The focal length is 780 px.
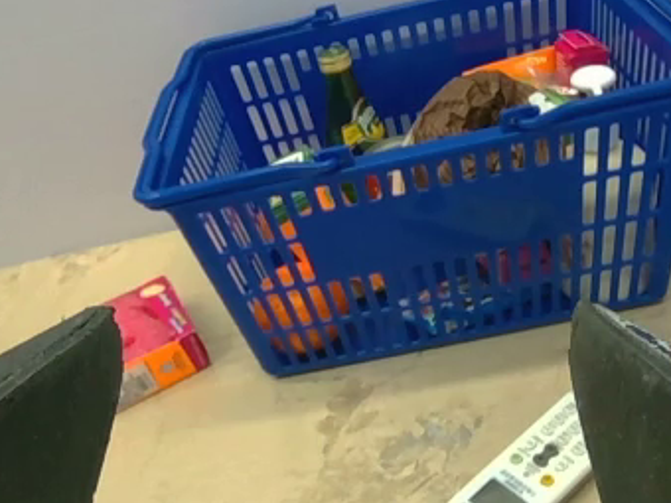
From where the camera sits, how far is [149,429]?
635 millimetres

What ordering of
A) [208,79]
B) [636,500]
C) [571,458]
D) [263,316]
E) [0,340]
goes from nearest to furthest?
[636,500]
[571,458]
[263,316]
[208,79]
[0,340]

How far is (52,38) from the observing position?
2.460ft

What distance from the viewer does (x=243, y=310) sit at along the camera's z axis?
1.937 feet

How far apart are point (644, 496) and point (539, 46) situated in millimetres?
677

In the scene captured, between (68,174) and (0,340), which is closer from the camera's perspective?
(0,340)

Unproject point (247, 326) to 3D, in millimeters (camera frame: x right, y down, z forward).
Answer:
(-68, 57, 603)

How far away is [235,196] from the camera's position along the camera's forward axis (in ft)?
1.666

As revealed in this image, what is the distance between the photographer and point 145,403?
660 mm

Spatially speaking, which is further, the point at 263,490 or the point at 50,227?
the point at 50,227

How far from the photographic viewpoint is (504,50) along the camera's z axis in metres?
0.731

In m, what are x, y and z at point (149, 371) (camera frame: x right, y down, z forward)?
(-0.155, 0.100, 0.651)

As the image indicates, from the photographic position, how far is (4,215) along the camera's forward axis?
0.863 metres

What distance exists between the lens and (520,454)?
504mm

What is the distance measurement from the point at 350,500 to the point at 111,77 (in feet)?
1.575

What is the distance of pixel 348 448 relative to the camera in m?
0.571

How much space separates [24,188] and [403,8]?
0.450 meters

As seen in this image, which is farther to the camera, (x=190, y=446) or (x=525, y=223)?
(x=190, y=446)

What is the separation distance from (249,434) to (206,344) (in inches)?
4.89

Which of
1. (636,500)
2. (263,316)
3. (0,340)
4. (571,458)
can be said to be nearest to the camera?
(636,500)

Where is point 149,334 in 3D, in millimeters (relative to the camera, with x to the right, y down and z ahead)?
(-159, 70, 668)

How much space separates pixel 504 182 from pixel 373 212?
0.090 meters

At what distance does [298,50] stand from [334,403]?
0.332 meters
